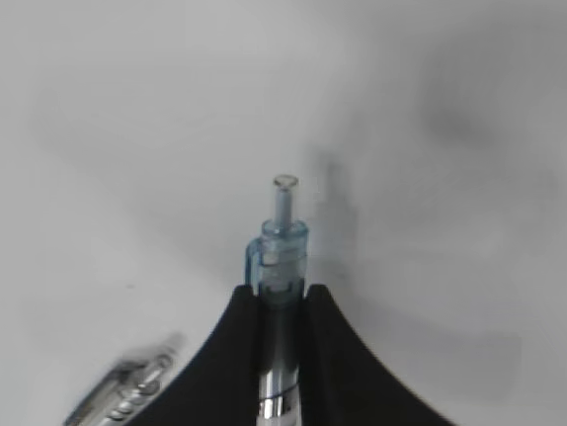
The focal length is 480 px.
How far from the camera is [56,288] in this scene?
167 millimetres

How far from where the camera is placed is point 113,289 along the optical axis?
0.161m

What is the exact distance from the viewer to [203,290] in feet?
0.501

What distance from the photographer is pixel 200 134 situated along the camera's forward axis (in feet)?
0.428

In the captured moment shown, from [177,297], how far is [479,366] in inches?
3.65

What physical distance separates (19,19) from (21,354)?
0.123 metres

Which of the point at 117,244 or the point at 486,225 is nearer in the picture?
the point at 486,225

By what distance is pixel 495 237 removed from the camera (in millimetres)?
124

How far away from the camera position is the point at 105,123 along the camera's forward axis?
136mm

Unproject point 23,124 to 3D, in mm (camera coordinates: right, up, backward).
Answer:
(-76, 26, -142)

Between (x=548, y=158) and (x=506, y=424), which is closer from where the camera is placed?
(x=548, y=158)

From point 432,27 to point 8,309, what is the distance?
0.168m

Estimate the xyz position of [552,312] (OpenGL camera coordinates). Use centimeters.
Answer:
(7.0, -2.6, -12.9)

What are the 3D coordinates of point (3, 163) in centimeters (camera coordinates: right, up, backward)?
(-8.6, 1.5, -15.0)

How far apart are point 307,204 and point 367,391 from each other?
0.064 metres

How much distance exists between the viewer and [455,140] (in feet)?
0.379

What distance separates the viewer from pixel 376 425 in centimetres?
6.6

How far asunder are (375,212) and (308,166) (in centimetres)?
2.1

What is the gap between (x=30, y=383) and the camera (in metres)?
0.192

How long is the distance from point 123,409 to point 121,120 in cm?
10.1
